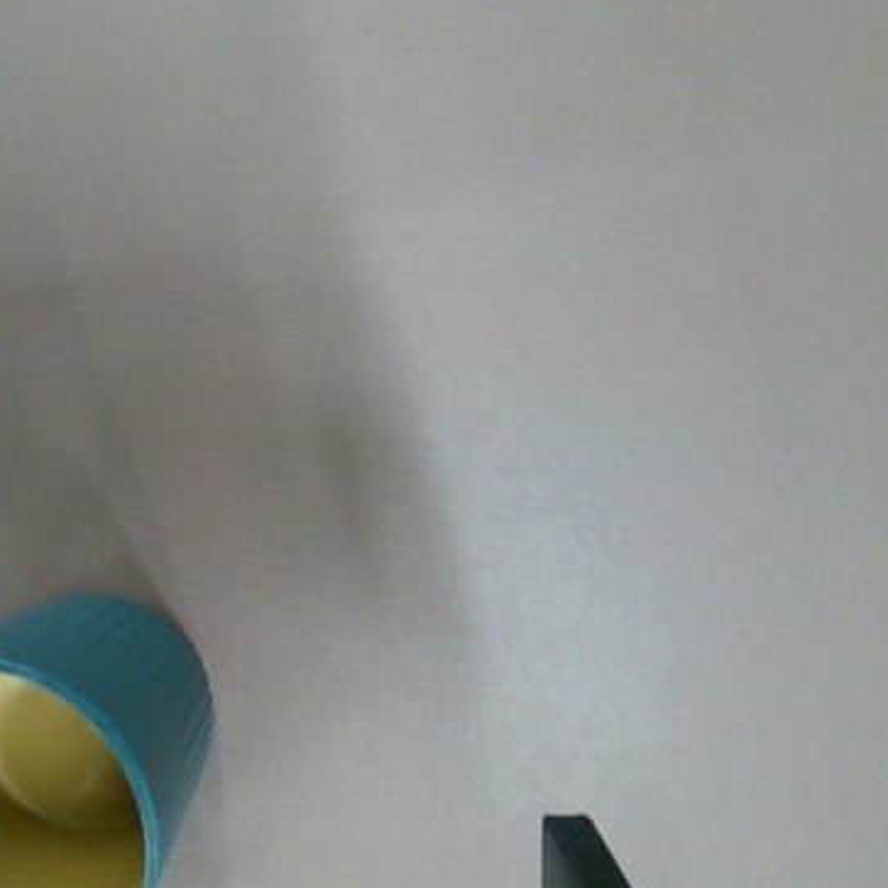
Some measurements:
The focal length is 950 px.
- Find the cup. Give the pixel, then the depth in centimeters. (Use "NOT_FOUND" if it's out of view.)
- (145, 686), 23.3 centimeters
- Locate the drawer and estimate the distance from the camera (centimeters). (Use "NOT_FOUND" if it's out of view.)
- NOT_FOUND
